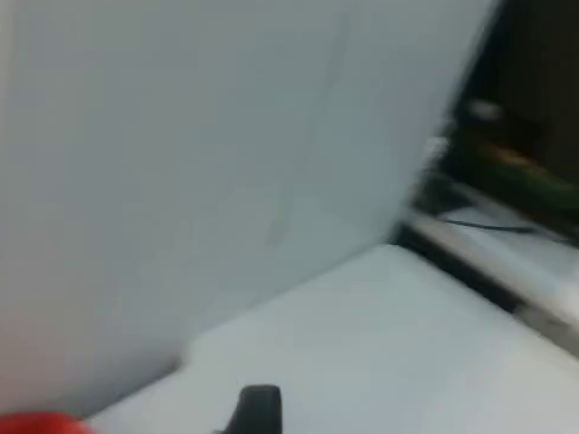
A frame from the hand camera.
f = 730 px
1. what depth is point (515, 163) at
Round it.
Close to 1.17 m.
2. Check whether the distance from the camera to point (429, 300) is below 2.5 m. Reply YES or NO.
YES.
